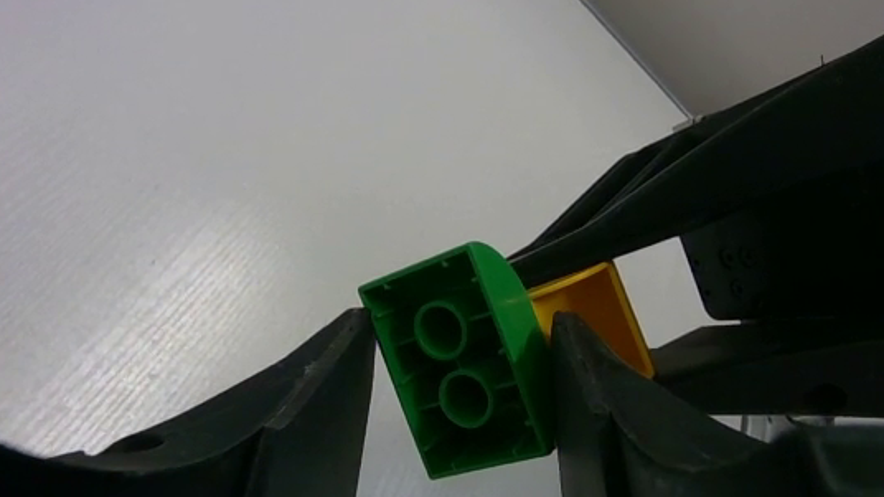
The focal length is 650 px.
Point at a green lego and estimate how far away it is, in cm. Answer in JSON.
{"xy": [456, 324], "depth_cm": 14.6}
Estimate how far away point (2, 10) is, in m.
0.29
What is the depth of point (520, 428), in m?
0.14
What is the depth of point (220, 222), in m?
0.32
